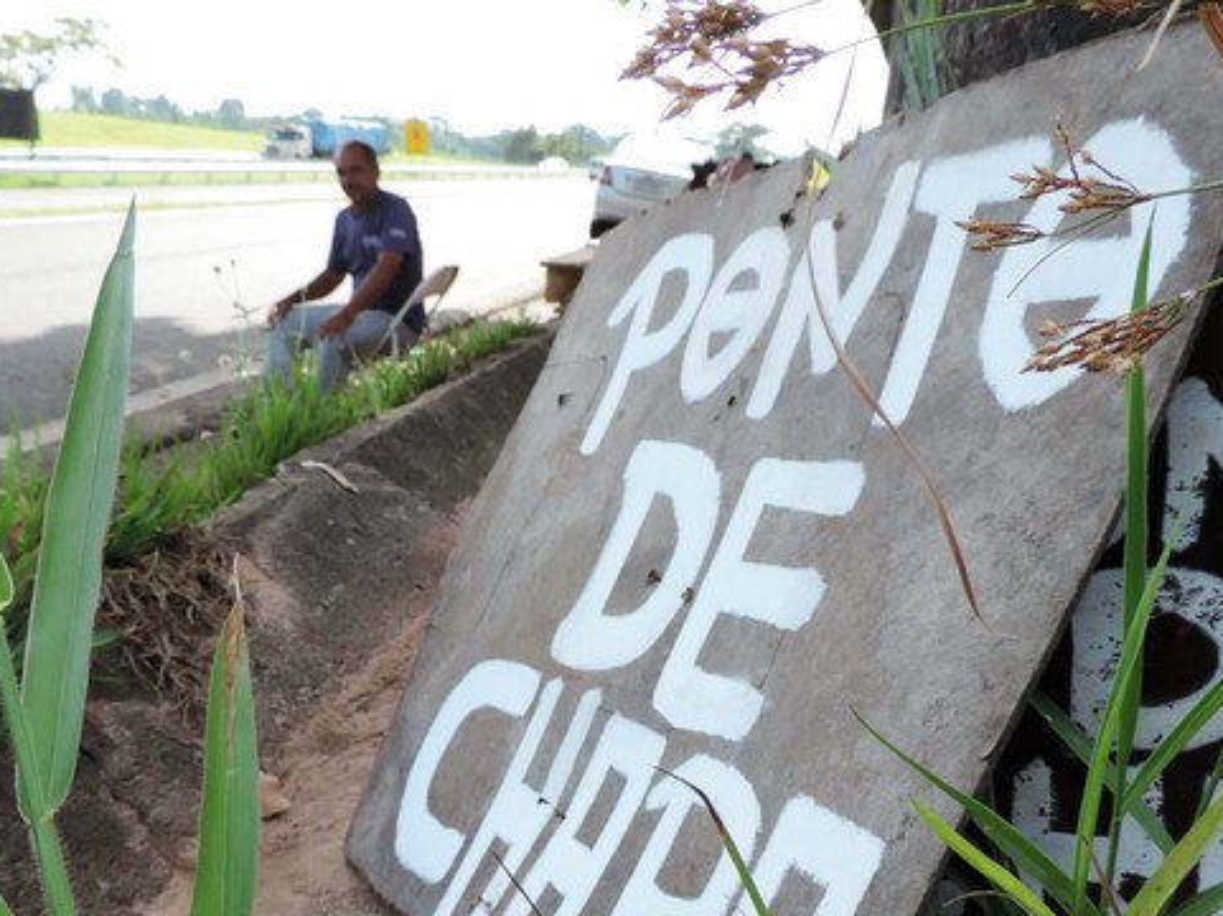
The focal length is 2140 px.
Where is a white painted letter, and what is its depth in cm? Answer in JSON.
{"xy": [751, 594], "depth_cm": 148.4}
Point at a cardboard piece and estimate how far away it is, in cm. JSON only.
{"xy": [786, 561], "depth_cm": 147.0}
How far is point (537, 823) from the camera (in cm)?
158.0
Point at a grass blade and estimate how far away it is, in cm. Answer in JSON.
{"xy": [80, 535], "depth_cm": 99.8}
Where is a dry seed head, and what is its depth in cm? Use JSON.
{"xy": [1109, 339], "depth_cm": 97.6}
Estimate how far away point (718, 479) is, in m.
1.589
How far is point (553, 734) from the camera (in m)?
1.622
